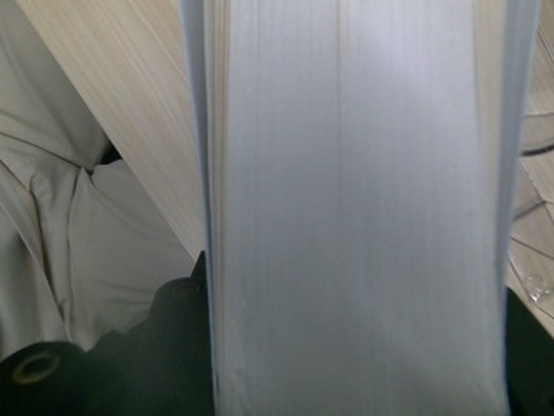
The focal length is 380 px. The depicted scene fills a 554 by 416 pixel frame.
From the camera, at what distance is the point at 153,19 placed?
309 millimetres

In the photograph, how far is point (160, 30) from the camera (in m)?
0.310

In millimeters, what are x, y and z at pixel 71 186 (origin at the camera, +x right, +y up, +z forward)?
(-234, 25, 429)

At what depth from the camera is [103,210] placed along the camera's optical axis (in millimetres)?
415

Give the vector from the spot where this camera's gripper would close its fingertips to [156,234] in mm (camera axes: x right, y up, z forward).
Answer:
(-136, -22, 284)

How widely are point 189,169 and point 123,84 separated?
9.0cm

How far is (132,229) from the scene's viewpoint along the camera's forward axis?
1.324 feet

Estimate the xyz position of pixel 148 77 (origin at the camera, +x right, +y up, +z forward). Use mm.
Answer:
(-109, 111, 318)

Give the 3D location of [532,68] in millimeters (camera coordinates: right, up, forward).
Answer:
(201, 110, 293)

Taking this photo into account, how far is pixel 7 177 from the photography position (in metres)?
0.380

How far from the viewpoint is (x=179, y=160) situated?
329 mm

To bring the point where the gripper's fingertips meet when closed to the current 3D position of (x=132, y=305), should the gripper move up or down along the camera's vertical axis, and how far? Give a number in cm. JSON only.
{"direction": "down", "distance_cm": 10.3}

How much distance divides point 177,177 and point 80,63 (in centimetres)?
12.6

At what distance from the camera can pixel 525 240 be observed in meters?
0.318

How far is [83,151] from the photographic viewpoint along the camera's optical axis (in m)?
0.447

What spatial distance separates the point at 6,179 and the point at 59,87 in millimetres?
107

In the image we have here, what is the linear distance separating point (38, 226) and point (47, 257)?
3.5 cm

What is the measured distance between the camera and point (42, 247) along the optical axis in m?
0.405

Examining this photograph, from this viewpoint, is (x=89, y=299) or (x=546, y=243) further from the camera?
(x=89, y=299)

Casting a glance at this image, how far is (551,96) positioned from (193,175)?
0.300 m

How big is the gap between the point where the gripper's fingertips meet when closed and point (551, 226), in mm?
302

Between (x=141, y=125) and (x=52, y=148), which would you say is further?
(x=52, y=148)

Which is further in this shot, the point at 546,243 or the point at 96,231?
the point at 96,231

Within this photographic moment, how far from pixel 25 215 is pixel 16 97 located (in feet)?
0.394

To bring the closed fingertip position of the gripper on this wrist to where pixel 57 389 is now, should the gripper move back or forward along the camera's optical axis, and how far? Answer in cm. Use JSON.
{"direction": "back", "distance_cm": 5.6}
